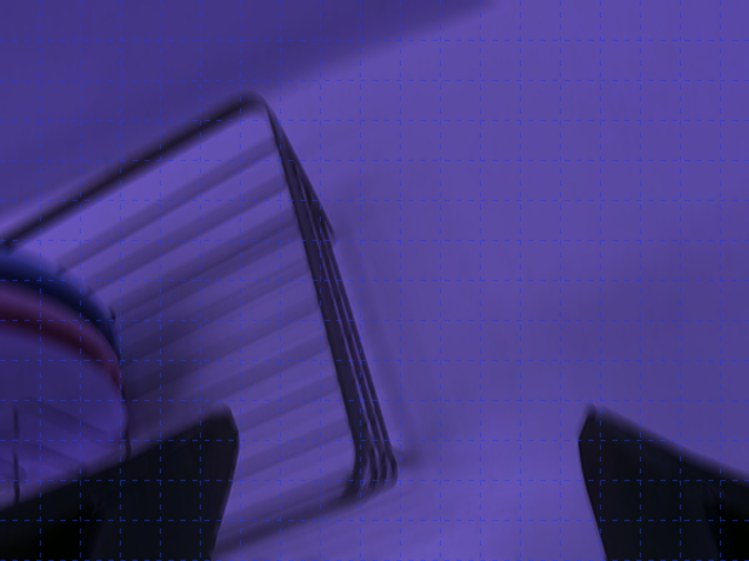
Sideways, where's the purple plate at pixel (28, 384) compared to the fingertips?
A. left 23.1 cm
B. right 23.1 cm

A

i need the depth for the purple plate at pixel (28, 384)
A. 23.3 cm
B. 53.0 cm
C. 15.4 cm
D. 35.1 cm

D

